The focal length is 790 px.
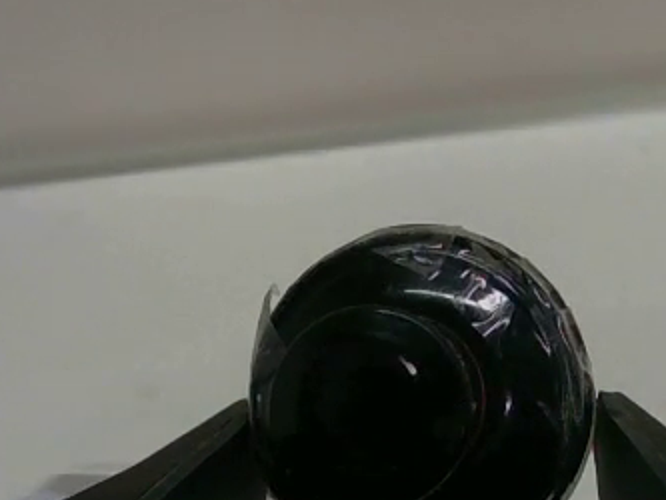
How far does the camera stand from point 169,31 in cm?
61.1

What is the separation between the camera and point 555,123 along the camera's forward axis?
567mm

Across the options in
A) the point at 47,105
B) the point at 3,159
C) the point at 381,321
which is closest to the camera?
the point at 381,321

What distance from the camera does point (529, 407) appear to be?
0.117 m

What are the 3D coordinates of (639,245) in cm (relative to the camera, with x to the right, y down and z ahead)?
(19.5, -0.4, 48.2)

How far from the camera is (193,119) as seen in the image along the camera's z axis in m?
0.681

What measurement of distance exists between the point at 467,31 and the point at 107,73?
281mm

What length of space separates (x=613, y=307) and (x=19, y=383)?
40.4 centimetres

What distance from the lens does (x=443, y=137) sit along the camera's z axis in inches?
23.32

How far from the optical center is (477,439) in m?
0.116

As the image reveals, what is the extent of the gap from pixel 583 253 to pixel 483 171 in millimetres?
104

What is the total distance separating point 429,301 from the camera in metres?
0.124

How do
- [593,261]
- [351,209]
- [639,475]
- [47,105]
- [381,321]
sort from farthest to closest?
[47,105]
[351,209]
[593,261]
[381,321]
[639,475]

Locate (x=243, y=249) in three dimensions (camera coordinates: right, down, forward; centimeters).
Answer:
(-6.3, 0.0, 58.4)

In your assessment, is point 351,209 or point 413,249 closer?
point 413,249

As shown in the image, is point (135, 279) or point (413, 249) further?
point (135, 279)

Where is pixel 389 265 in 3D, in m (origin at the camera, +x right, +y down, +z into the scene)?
(0.009, 0.003, 0.131)

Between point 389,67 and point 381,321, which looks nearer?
point 381,321

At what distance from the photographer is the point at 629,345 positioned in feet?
1.450

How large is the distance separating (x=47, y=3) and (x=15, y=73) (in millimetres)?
83

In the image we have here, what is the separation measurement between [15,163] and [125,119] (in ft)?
0.387

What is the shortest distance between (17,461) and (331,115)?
1.106 ft

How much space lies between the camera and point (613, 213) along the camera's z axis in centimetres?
50.2
